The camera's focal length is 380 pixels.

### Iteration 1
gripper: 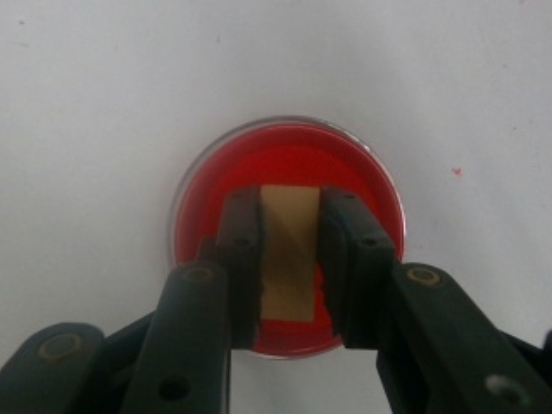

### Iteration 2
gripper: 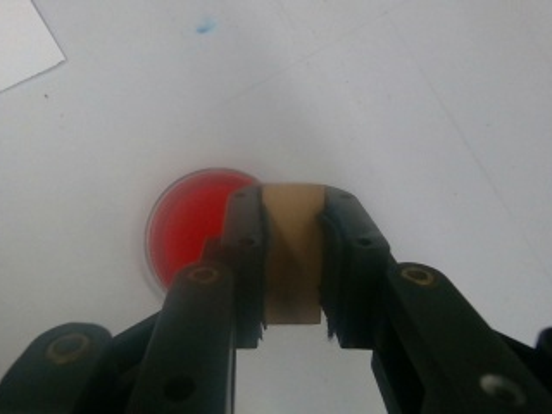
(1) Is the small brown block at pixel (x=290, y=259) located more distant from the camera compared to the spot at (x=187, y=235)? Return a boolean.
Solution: False
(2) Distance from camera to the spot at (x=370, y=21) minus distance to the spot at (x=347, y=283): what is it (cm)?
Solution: 17.9
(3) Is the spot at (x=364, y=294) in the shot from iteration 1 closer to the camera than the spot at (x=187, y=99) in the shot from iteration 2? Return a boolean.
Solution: True
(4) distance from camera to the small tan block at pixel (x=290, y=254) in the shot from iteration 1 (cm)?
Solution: 9.7
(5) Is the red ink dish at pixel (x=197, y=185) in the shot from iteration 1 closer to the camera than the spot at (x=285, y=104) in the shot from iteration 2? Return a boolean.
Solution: True
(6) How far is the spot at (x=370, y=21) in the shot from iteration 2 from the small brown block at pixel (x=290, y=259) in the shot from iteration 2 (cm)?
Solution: 22.3
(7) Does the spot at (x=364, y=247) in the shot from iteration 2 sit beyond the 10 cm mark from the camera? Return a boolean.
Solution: False
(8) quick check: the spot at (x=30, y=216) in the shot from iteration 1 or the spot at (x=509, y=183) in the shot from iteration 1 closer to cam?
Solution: spot at (x=30, y=216) in the shot from iteration 1
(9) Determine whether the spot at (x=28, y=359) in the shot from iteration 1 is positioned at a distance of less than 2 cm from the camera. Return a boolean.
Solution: False
